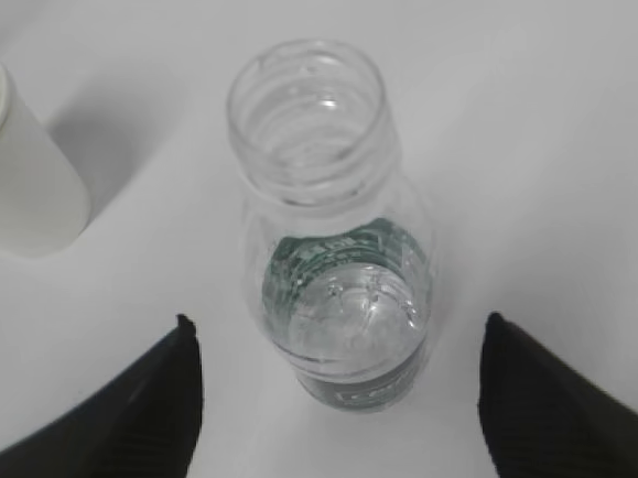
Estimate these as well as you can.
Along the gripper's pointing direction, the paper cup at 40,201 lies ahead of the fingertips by 136 mm.
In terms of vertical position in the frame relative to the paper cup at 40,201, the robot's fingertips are further down.
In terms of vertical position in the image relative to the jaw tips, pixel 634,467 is further down.
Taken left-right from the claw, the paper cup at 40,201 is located 132 mm left.
